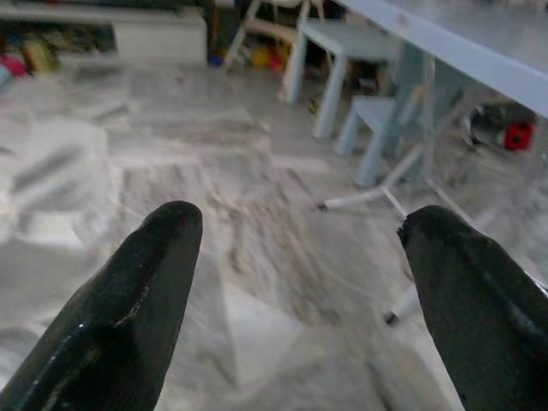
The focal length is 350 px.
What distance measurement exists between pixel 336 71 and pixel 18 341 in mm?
1469

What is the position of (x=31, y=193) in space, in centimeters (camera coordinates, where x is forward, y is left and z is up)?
(121.9, 85.2, 2.7)

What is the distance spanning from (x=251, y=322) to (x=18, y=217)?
0.837m

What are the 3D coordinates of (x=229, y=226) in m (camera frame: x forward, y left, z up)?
(1.206, 0.154, -0.089)

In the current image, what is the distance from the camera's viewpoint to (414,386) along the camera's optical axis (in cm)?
86.5

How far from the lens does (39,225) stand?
110.9cm

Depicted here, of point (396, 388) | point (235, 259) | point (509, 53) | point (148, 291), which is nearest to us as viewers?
point (148, 291)

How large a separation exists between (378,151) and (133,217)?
0.939 m

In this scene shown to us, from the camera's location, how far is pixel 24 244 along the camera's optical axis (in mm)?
1047

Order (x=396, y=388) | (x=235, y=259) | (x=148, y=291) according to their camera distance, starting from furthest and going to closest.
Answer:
1. (x=235, y=259)
2. (x=396, y=388)
3. (x=148, y=291)

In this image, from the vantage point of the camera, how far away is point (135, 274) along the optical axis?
64 mm

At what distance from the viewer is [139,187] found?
51.28 inches

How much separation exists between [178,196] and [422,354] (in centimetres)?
93.6

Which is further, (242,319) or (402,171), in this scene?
(402,171)

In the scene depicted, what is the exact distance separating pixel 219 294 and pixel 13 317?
51.4 cm

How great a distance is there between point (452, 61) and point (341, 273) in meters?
0.688

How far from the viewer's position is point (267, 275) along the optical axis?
106.1 centimetres

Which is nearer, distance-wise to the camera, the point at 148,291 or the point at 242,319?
the point at 148,291

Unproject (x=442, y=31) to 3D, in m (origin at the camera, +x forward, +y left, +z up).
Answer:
(0.636, -0.305, 0.309)

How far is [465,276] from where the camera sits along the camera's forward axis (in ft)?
0.238

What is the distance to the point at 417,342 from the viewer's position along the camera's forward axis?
95.3 centimetres

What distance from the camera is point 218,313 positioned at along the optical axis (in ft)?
3.098

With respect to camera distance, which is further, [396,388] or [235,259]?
[235,259]
